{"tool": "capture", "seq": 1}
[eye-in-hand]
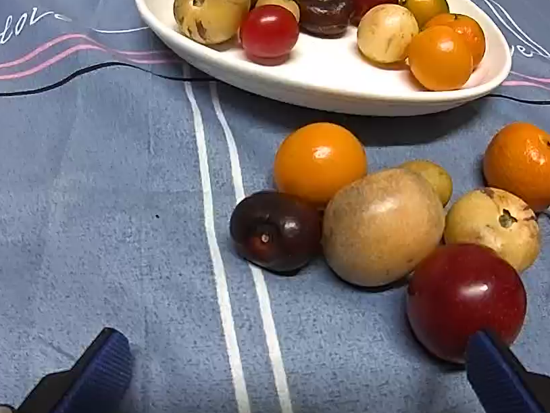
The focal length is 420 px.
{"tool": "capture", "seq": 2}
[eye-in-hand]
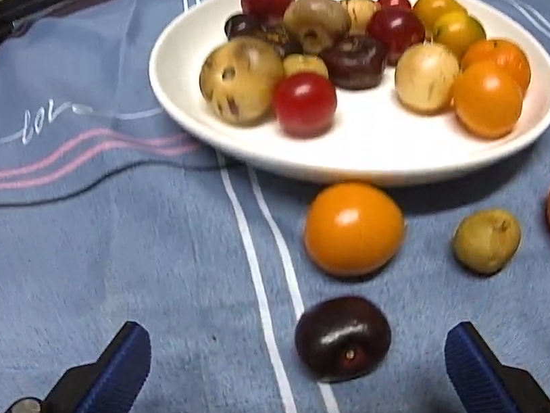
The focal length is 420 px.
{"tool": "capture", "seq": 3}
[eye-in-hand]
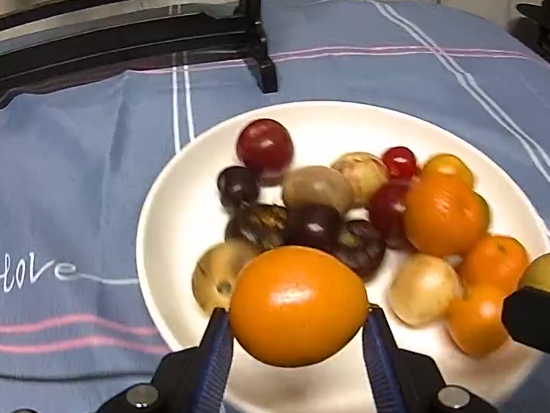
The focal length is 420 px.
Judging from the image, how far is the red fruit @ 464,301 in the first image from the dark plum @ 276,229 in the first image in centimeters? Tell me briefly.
About 6.4 centimetres apart.
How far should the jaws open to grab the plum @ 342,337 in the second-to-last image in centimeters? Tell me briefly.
Maybe 3.2 centimetres.
